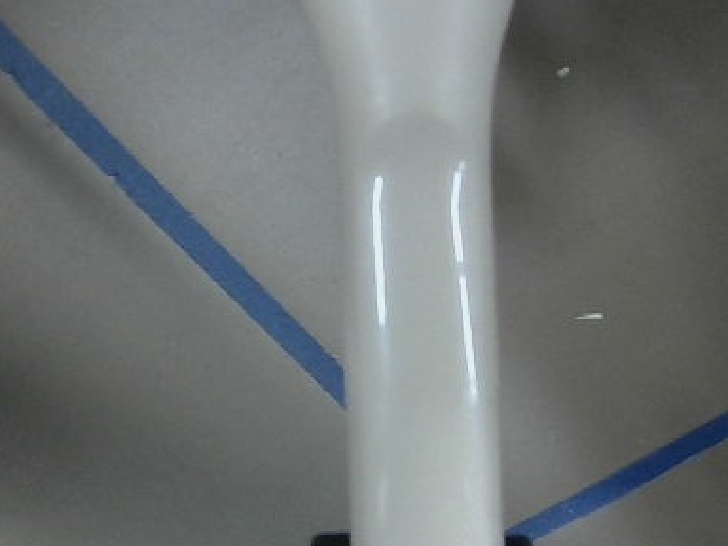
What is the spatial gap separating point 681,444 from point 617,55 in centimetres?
13.0

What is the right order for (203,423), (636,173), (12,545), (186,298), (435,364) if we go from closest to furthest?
(435,364)
(636,173)
(186,298)
(203,423)
(12,545)

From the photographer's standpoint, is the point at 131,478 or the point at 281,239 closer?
the point at 281,239

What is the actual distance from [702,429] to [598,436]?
0.106ft

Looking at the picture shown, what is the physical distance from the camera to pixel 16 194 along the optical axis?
0.245 metres

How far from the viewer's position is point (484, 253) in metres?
0.128

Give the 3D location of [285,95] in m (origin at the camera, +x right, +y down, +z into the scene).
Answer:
(-0.021, -0.046, 0.229)

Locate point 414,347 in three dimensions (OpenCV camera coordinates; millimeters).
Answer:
(7, 11, 124)

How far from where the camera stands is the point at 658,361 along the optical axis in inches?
10.47

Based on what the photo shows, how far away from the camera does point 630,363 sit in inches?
10.50

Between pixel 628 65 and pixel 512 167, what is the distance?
3.9 centimetres

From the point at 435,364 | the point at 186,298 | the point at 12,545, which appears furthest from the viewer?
the point at 12,545

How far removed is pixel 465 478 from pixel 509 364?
0.478 feet

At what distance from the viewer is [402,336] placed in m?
0.125

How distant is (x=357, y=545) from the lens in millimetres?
132

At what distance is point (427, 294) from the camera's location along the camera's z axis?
124 millimetres

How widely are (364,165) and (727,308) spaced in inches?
6.72

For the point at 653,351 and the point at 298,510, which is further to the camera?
the point at 298,510

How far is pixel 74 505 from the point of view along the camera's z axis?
30.2cm

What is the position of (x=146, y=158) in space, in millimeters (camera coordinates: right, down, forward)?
(-59, -31, 239)

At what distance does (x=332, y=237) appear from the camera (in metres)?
0.249

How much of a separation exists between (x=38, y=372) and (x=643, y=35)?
7.93 inches

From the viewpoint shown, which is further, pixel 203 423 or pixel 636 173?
pixel 203 423
